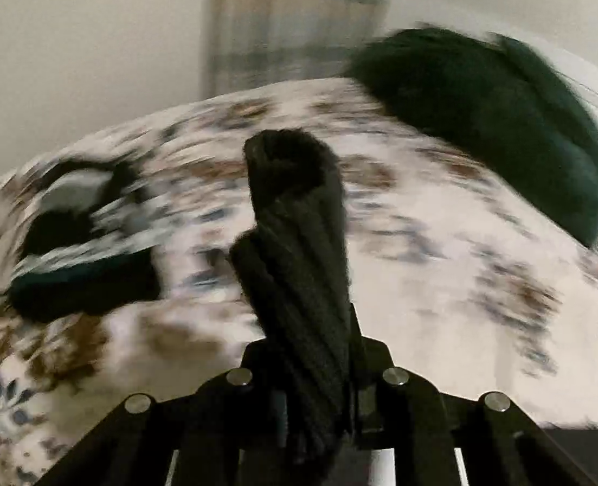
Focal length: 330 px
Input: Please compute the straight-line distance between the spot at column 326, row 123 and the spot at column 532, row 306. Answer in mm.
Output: 570 mm.
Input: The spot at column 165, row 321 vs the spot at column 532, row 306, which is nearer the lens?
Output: The spot at column 165, row 321.
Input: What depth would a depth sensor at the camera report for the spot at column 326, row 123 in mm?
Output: 727 mm.
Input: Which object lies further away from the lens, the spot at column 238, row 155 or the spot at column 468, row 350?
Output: The spot at column 238, row 155.
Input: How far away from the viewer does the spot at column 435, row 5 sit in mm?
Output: 1005 mm.
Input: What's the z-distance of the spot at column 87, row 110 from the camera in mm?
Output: 735 mm.
